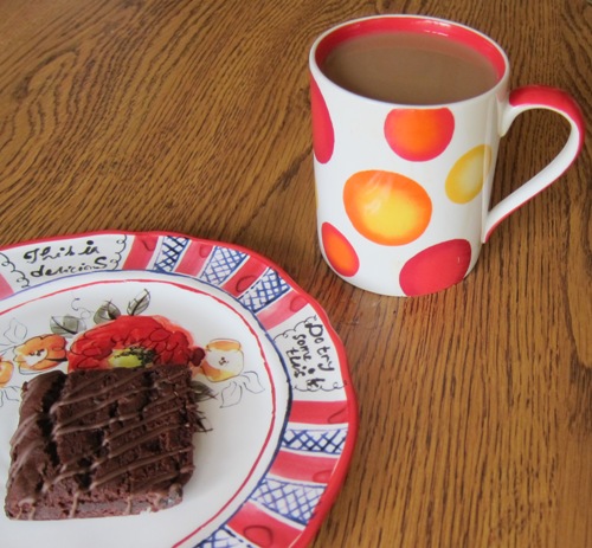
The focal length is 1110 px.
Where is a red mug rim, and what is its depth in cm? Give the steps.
Pixel: (413, 27)
Opposite edges: (321, 34), (503, 51)
Span in pixels = √((503 - 321)² + (51 - 34)²) = 183 px
True span ≈ 8.3 cm
Distance = focal length × true span / span in pixels = 1110 × 8.3 / 183 = 50.3 cm
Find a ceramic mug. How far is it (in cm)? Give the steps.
Pixel: (416, 162)
Opposite edges: (368, 290), (468, 27)
Span in pixels = √((468 - 368)² + (290 - 27)²) = 281 px
True span ≈ 12.5 cm
Distance = focal length × true span / span in pixels = 1110 × 12.5 / 281 = 49.4 cm
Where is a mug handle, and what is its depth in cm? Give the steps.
Pixel: (555, 165)
Opposite edges: (484, 242), (558, 89)
Span in pixels = √((558 - 484)² + (242 - 89)²) = 170 px
True span ≈ 7.4 cm
Distance = focal length × true span / span in pixels = 1110 × 7.4 / 170 = 48.3 cm
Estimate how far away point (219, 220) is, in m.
0.582
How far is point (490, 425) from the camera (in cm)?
47.1
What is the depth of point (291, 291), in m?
0.516
